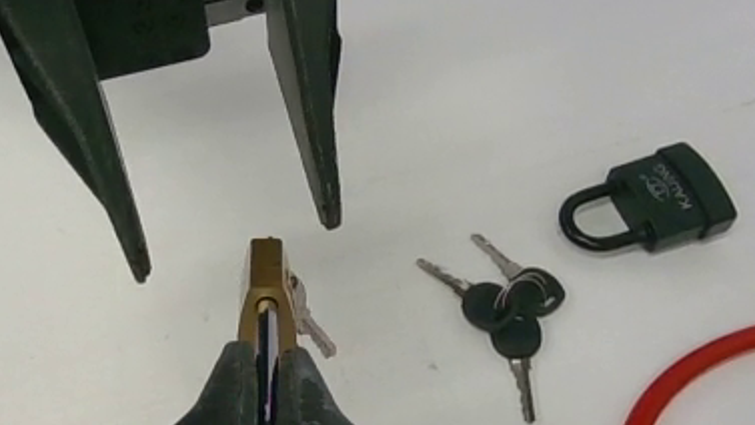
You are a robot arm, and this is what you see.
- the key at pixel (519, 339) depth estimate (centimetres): 41
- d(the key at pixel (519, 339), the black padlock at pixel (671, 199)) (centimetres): 12
